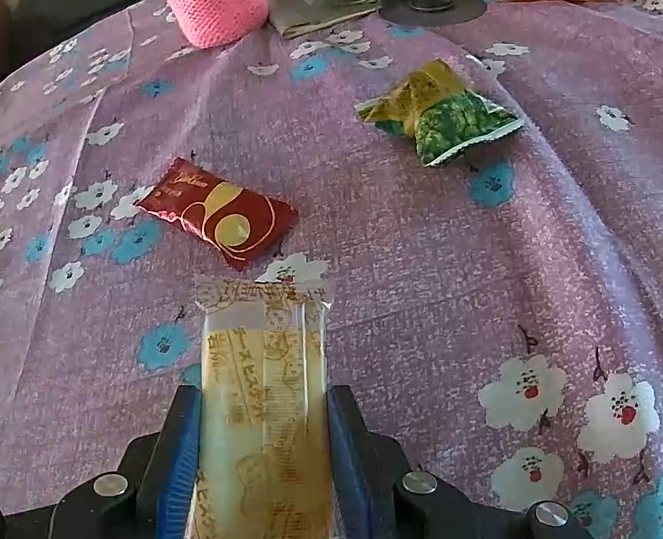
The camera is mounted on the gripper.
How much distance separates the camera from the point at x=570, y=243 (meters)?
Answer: 0.140 m.
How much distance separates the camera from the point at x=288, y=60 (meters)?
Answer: 0.273 m.
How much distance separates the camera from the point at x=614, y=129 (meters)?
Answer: 0.171 m.
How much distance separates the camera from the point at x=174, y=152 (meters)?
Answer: 0.230 m.
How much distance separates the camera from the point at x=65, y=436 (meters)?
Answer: 0.138 m.
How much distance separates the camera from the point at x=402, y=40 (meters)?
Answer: 0.258 m.
